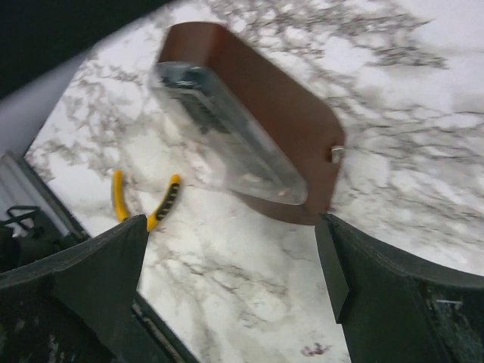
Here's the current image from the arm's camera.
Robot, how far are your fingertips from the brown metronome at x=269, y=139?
5.9 cm

